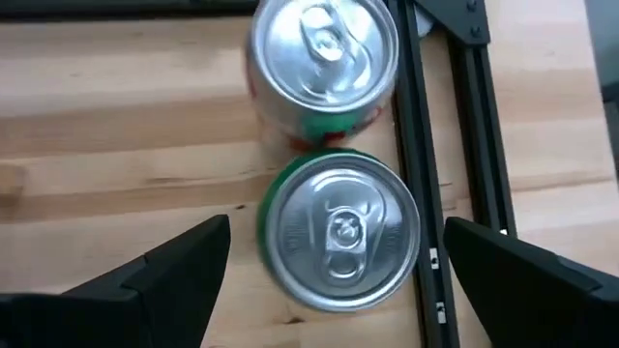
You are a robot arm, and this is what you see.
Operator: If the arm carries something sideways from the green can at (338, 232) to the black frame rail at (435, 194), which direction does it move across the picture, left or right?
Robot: right
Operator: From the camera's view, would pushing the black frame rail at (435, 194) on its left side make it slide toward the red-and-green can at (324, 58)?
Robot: no
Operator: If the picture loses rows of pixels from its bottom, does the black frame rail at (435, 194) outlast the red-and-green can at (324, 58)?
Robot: no
